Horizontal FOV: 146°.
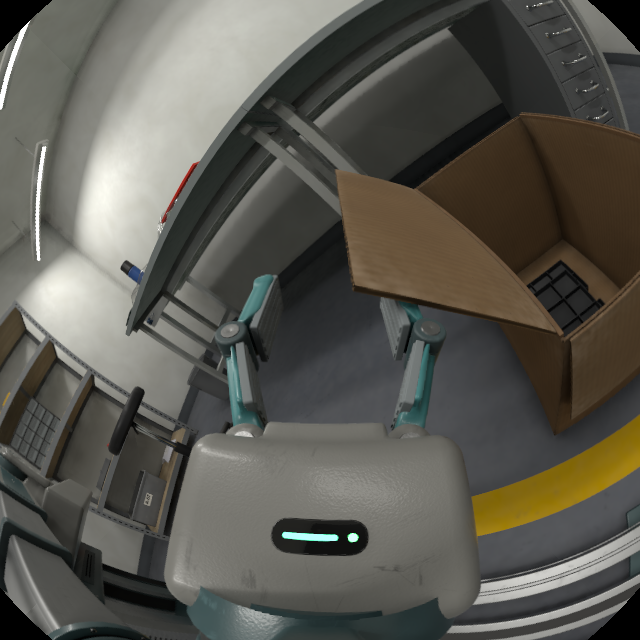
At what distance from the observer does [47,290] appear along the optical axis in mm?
1343

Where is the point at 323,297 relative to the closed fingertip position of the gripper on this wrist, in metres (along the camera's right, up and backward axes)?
(0.012, 0.107, -1.163)

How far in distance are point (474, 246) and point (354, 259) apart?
156mm

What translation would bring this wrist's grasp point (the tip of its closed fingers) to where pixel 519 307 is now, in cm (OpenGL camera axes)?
(12.3, -0.1, 0.9)

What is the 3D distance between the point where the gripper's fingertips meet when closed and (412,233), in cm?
9.9

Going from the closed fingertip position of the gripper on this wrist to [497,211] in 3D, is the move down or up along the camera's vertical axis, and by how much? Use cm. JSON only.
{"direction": "up", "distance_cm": 22.5}

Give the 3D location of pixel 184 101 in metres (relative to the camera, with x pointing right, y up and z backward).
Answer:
(-0.845, 1.363, -0.979)

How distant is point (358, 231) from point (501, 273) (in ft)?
0.406

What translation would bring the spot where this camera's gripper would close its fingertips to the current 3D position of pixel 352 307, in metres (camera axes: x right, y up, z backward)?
(0.129, 0.042, -0.899)

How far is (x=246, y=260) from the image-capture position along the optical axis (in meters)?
1.817

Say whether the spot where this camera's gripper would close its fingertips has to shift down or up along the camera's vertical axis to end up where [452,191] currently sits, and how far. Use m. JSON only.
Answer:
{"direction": "up", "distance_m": 0.243}

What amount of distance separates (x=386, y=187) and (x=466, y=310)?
30.2 centimetres

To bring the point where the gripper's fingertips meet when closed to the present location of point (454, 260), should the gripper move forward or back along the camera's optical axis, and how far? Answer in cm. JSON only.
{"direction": "forward", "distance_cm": 2.0}

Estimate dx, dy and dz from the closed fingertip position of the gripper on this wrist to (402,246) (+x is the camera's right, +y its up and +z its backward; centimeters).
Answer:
(4.7, 3.8, -1.6)

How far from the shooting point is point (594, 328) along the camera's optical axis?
99 millimetres

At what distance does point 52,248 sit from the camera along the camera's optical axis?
4.807 ft

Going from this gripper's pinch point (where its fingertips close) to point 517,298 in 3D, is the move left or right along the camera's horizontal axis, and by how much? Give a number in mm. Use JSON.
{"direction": "right", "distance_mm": 131}

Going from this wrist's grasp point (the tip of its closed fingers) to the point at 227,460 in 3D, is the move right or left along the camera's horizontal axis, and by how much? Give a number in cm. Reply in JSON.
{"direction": "left", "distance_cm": 2.7}

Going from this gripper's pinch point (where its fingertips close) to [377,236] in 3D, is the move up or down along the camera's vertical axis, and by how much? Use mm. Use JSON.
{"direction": "up", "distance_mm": 45}

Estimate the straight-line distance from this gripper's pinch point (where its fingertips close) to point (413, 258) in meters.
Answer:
0.057
